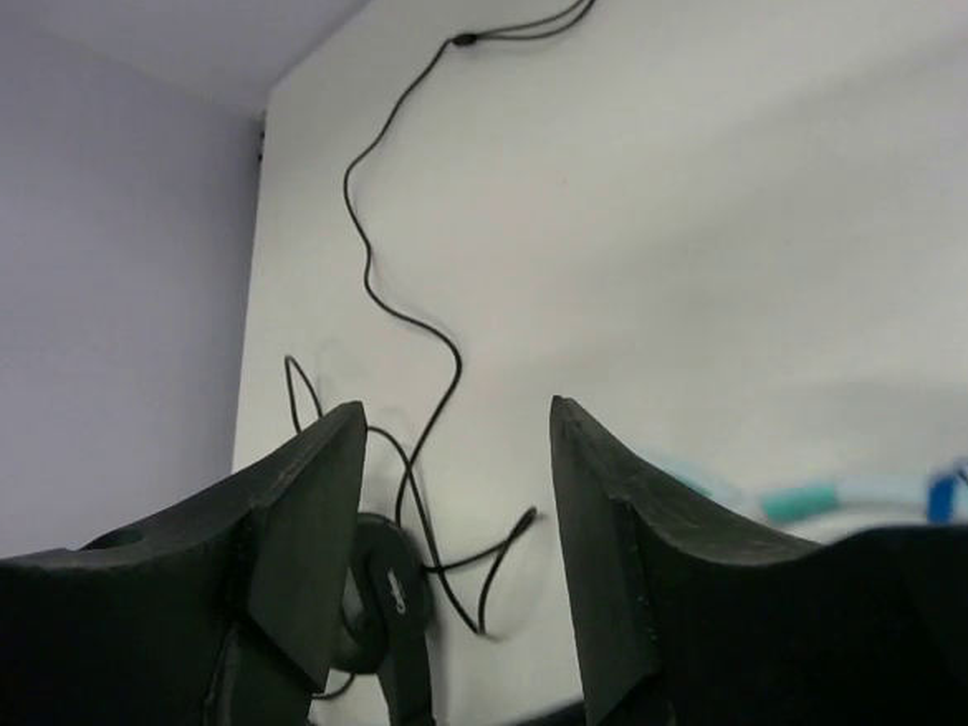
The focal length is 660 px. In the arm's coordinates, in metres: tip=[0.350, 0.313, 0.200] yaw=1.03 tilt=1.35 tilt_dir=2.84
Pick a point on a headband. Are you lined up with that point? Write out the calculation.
Headband: at (808, 500)
Where the gripper would land if lowered vertically: (783, 485)
Offset right in the image ~ 0.009 m
Offset up in the image ~ -0.007 m
Image right, in the arm's axes = (cos(yaw), sin(yaw)) = (cos(1.03), sin(1.03)) = (0.515, 0.857)
Image up, in the arm's axes = (-sin(yaw), cos(yaw)) = (-0.857, 0.515)
Move = offset right * image right + offset up * image up = 0.009 * (0.515, 0.857) + (-0.007) * (-0.857, 0.515) = (0.011, 0.004) m
Goal = tip + move = (0.350, 0.313) + (0.011, 0.004) = (0.361, 0.317) m
Length of the move = sqrt(0.011**2 + 0.004**2) = 0.012 m
Lined up (within 0.02 m)? 0.012 < 0.02, so yes
